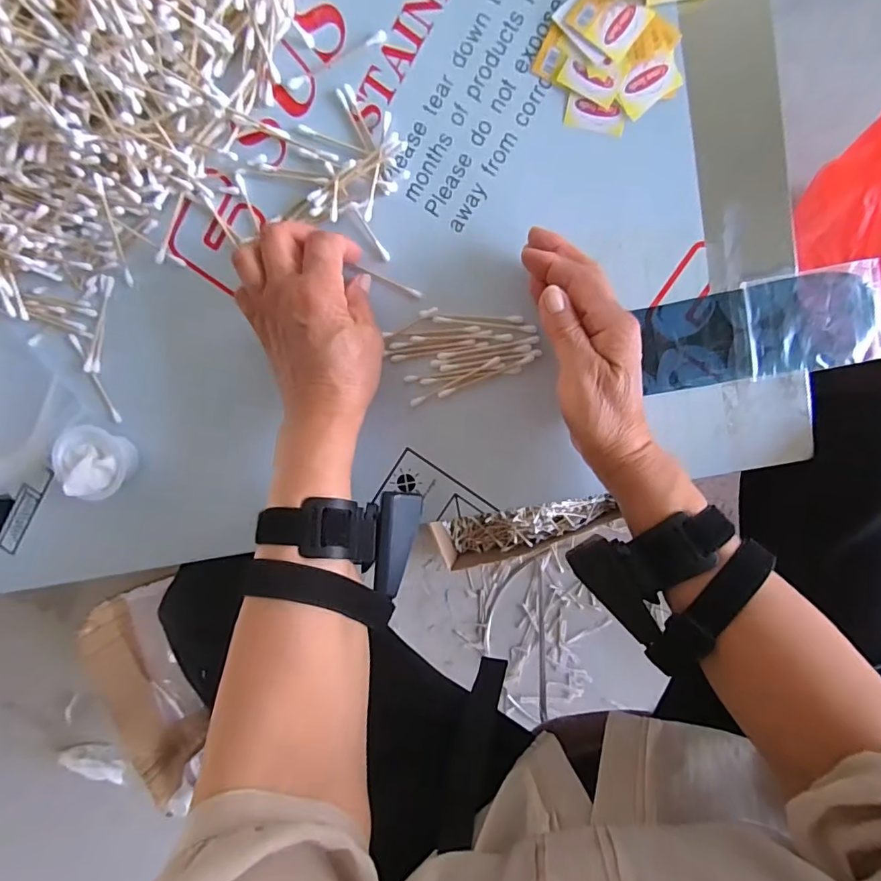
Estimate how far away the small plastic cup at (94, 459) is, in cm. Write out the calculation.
Edges: (50, 463), (138, 463)
Physical size ≈ 6.6 cm
Size in the image = 138 − 50 = 88 px
Focal length ≈ 510 px
Depth = focal length × physical size / size in the image = 510 × 6.6 / 88 = 38.2 cm
